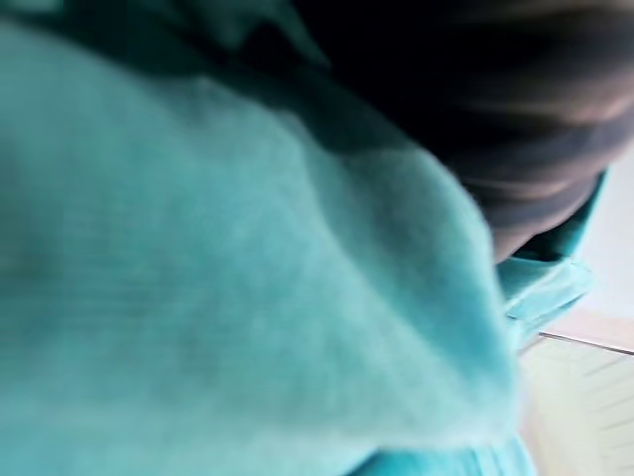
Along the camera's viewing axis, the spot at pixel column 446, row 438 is 6cm out.
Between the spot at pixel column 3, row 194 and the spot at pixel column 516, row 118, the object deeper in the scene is the spot at pixel column 516, row 118.
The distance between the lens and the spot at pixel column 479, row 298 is 6cm.
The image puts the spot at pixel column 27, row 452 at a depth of 4cm.
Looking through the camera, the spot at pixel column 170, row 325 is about 5cm away.
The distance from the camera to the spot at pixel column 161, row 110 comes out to 5cm.
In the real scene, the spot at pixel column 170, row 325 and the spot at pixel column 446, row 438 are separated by 5cm, point to point.
